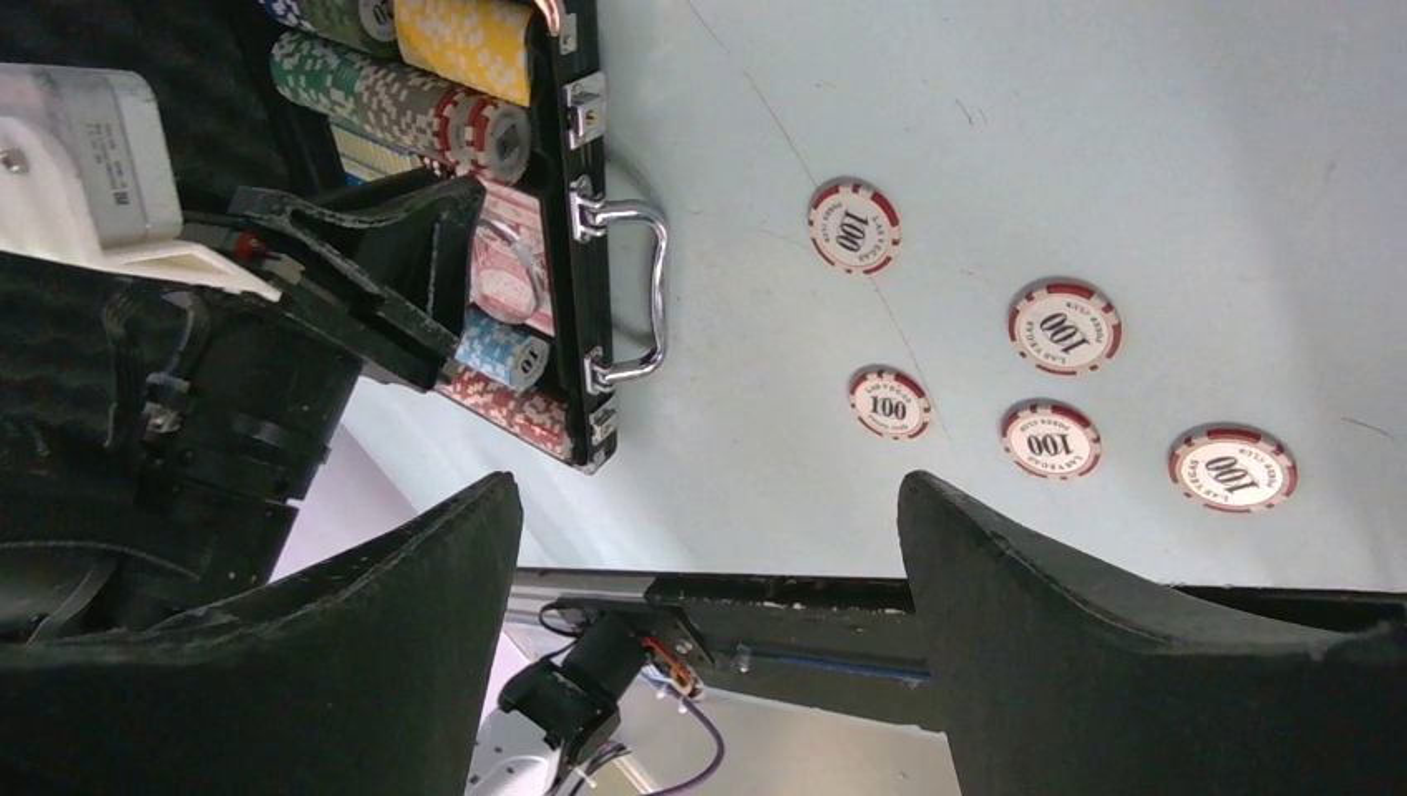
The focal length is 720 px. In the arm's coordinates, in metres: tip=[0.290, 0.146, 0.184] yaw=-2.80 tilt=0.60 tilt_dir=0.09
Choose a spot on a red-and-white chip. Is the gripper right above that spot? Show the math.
Red-and-white chip: pixel (1233, 471)
Going straight down, the gripper lands at: (976, 169)
Error right in the image ≈ 0.122 m
Error up in the image ≈ -0.091 m
Image right, in the arm's axes = (cos(yaw), sin(yaw)) = (cos(-2.80), sin(-2.80)) = (-0.942, -0.335)
Image up, in the arm's axes = (-sin(yaw), cos(yaw)) = (0.335, -0.942)
Move = error right × image right + error up × image up = 0.122 × (-0.942, -0.335) + (-0.091) × (0.335, -0.942) = (-0.145, 0.045) m
New position = tip + move = (0.290, 0.146) + (-0.145, 0.045) = (0.145, 0.191) m
Distance to move = √((-0.145)² + 0.045²) = 0.152 m
Lined up (within 0.02 m)? 0.152 ≥ 0.02, so no
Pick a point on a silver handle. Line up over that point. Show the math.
Silver handle: pixel (598, 214)
Going straight down, the gripper lands at: (976, 169)
Error right in the image ≈ -0.155 m
Error up in the image ≈ -0.046 m
Image right, in the arm's axes = (cos(yaw), sin(yaw)) = (cos(-2.80), sin(-2.80)) = (-0.942, -0.335)
Image up, in the arm's axes = (-sin(yaw), cos(yaw)) = (0.335, -0.942)
Move = error right × image right + error up × image up = -0.155 × (-0.942, -0.335) + (-0.046) × (0.335, -0.942) = (0.131, 0.095) m
New position = tip + move = (0.290, 0.146) + (0.131, 0.095) = (0.421, 0.241) m
Distance to move = √(0.131² + 0.095²) = 0.162 m
Lined up before the move (within 0.02 m)? 0.162 ≥ 0.02, so no
